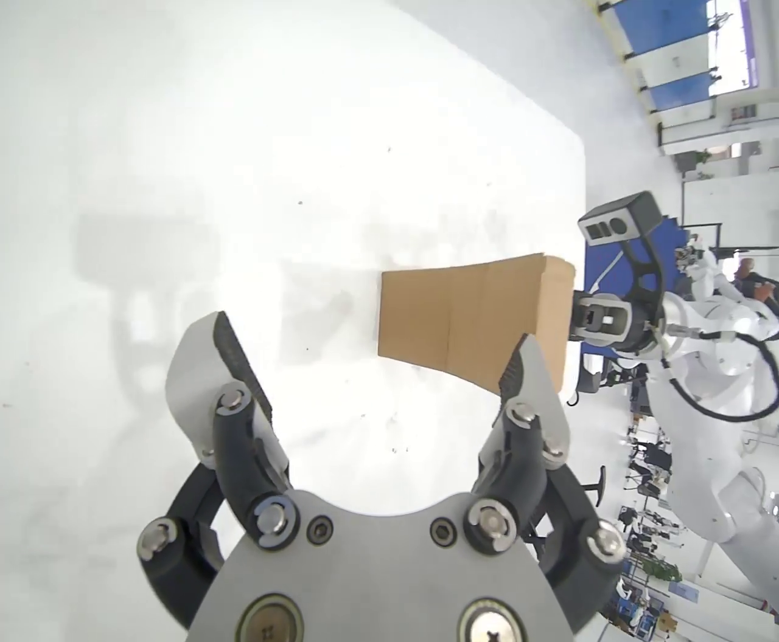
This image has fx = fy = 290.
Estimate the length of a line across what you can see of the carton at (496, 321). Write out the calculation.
Actual size ≈ 14.9 cm
Endpoints: (379, 315), (567, 326)
Size in pixels = √((567 - 379)² + (326 - 315)²) = 188 px
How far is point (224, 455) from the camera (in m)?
0.07
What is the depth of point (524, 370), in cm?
10.3
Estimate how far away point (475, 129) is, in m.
0.35
